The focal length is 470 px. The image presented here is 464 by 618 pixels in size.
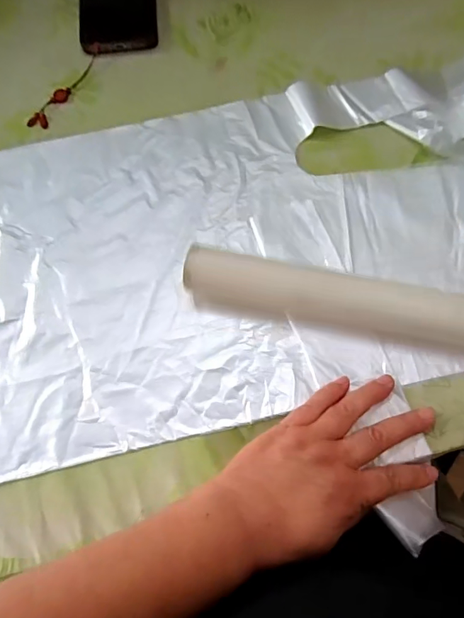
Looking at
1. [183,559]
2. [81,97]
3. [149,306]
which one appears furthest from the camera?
[81,97]

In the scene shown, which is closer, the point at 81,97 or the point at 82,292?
the point at 82,292

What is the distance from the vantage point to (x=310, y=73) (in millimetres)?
489

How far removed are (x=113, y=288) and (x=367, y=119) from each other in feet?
0.94

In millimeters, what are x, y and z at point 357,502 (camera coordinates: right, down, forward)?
(89, 137, 308)

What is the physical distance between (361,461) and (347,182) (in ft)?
0.83

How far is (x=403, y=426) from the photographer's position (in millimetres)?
336

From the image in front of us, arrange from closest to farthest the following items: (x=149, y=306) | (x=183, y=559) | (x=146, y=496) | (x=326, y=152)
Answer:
(x=183, y=559) < (x=146, y=496) < (x=149, y=306) < (x=326, y=152)

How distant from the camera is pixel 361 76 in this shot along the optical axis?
48.1 cm

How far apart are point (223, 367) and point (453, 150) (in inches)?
11.24

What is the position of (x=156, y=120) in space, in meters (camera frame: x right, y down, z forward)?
(-0.070, -0.176, 0.482)

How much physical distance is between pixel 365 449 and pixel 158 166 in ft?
1.04

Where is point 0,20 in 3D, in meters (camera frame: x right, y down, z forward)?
(-0.236, -0.291, 0.547)

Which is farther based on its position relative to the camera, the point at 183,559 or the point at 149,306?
the point at 149,306

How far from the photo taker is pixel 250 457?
32.4 cm

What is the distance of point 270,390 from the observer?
375 mm

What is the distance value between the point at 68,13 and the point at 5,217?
24.5 cm

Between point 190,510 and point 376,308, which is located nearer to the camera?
point 190,510

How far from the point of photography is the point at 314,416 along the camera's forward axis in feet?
1.12

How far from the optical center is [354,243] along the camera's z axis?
0.42 metres

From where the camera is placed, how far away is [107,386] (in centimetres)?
39.2

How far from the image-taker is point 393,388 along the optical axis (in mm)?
359

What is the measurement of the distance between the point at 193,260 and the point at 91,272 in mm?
105
